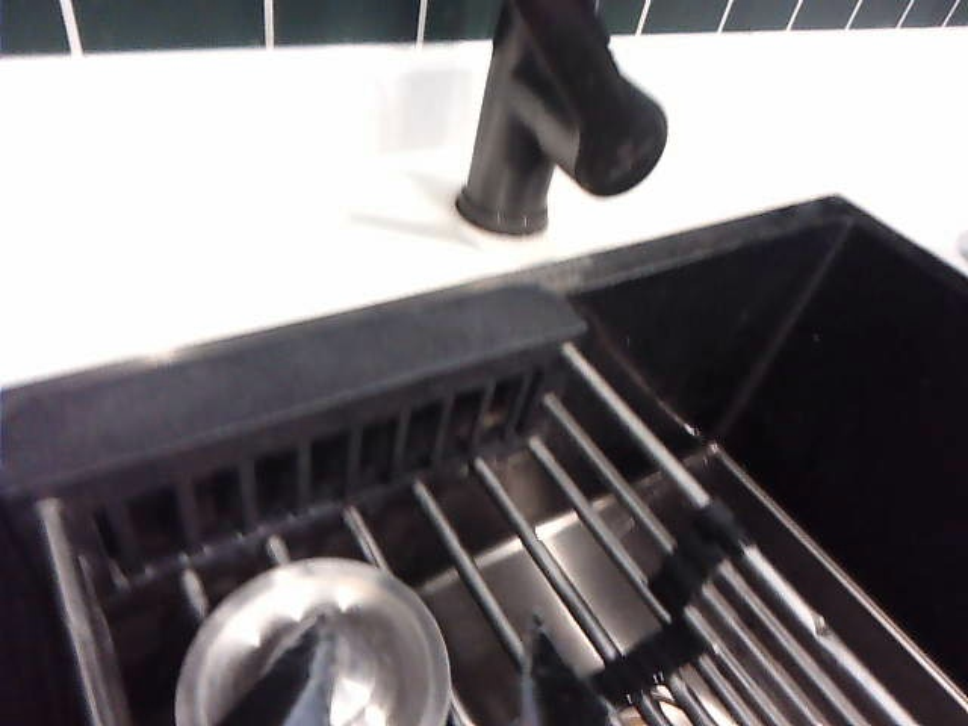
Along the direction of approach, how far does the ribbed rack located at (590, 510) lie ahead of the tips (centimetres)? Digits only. 17.4
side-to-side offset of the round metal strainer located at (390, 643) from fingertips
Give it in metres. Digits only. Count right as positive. -0.028
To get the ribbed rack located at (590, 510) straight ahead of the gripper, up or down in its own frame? down
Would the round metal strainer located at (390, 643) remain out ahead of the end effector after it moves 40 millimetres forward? yes
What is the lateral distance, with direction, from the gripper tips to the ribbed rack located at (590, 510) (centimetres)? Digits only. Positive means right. 5.0
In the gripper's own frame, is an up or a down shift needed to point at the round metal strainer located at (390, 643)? down
